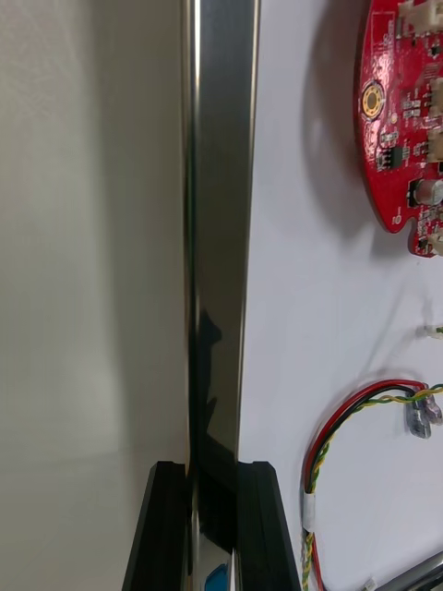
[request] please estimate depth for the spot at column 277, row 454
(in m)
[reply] 0.154 m
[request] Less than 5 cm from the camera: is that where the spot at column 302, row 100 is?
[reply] No
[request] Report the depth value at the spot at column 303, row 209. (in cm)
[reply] 11.5 cm
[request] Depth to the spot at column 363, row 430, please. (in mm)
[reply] 169 mm
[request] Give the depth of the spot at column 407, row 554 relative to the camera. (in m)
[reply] 0.230 m
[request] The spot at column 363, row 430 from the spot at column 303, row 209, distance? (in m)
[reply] 0.113 m
